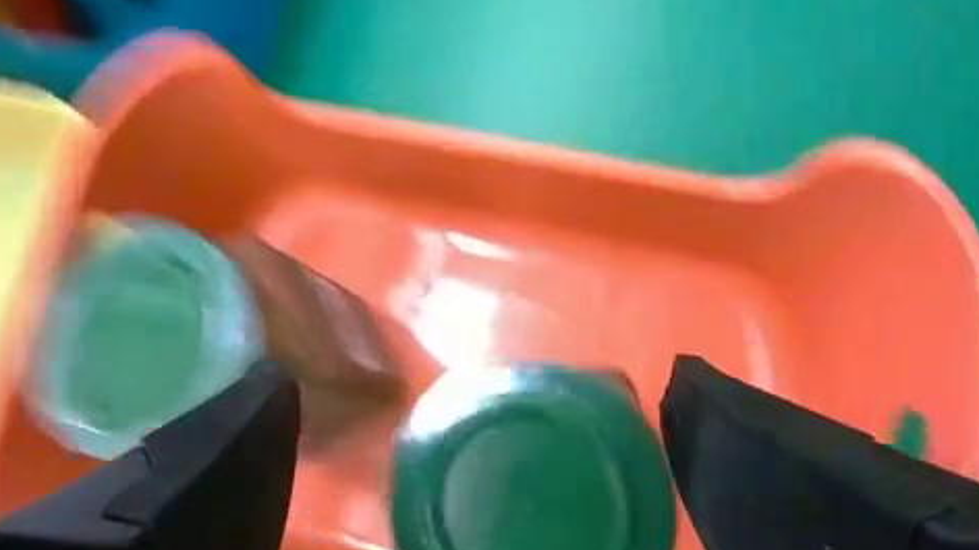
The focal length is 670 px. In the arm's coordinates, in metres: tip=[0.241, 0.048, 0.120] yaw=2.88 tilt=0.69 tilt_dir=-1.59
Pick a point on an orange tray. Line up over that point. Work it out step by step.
Orange tray: pixel (523, 250)
Where the gripper would land: (479, 393)
Error right in the picture ≈ 0.005 m
Error up in the picture ≈ 0.060 m
Picture right, in the arm's axes = (cos(yaw), sin(yaw)) = (cos(2.88), sin(2.88)) = (-0.966, 0.259)
Picture up, in the arm's axes = (-sin(yaw), cos(yaw)) = (-0.259, -0.966)
Move = error right × picture right + error up × picture up = 0.005 × (-0.966, 0.259) + 0.060 × (-0.259, -0.966) = (-0.020, -0.057) m
Goal = tip + move = (0.241, 0.048) + (-0.020, -0.057) = (0.221, -0.009) m
Length of the move = √((-0.020)² + (-0.057)²) = 0.060 m
Lined up already (within 0.02 m)? 0.060 ≥ 0.02, so no
